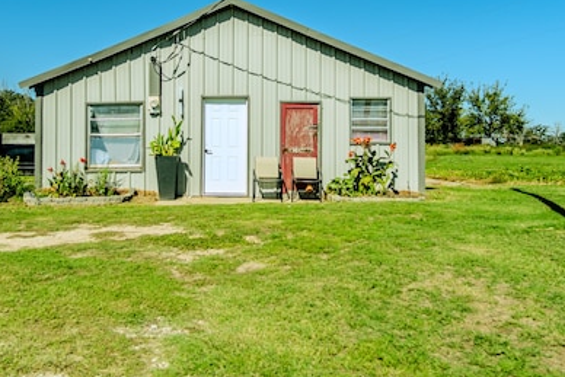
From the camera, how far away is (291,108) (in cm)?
1034

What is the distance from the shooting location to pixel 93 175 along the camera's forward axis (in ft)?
33.3

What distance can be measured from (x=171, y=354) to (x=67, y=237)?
3.64 metres

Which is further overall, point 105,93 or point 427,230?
point 105,93

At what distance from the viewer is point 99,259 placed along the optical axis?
4.57m

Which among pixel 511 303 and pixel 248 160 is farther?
pixel 248 160

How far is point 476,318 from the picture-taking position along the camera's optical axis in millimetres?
3222

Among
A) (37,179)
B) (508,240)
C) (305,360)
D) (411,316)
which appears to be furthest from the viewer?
(37,179)

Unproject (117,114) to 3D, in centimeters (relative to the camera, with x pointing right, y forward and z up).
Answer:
(-361, 1025, 162)

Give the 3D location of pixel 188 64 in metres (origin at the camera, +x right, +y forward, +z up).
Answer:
(-2.04, 10.20, 2.68)

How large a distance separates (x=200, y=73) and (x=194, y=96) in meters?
0.52

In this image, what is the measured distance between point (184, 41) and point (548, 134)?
1545 inches

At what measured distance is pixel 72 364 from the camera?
2.48 meters

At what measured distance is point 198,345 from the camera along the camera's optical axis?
108 inches

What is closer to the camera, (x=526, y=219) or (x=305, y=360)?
(x=305, y=360)

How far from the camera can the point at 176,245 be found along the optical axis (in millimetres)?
5267

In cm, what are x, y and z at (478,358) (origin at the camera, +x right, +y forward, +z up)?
(100, 269, -87)

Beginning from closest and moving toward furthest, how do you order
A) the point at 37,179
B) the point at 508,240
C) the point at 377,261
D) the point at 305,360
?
the point at 305,360 → the point at 377,261 → the point at 508,240 → the point at 37,179

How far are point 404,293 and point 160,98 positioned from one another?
7.85m

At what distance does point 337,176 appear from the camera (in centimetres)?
1038

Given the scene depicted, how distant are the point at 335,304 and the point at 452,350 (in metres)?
0.85

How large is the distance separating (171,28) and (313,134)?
3791 millimetres

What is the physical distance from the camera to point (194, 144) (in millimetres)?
10247
